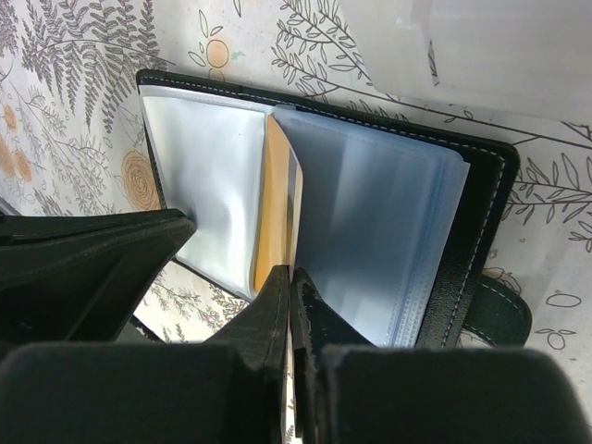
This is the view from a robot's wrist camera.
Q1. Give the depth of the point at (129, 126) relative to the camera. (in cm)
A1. ~21.6 cm

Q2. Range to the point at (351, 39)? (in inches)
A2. ~5.0 in

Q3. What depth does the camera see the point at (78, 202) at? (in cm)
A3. ~28.7 cm

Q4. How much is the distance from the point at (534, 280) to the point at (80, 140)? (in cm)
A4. ~25.9 cm

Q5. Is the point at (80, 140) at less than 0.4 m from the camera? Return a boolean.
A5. True

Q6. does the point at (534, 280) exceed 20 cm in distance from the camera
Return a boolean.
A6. False

